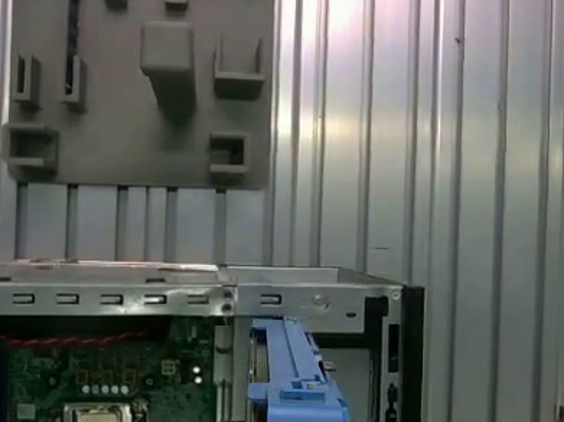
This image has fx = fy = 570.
the point at (x=256, y=183) depth:
47.1 centimetres
direct distance the point at (x=557, y=20)–the point at (x=256, y=183):
30.4 centimetres
distance between the point at (x=367, y=382) and the point at (x=534, y=183):
28.1 centimetres
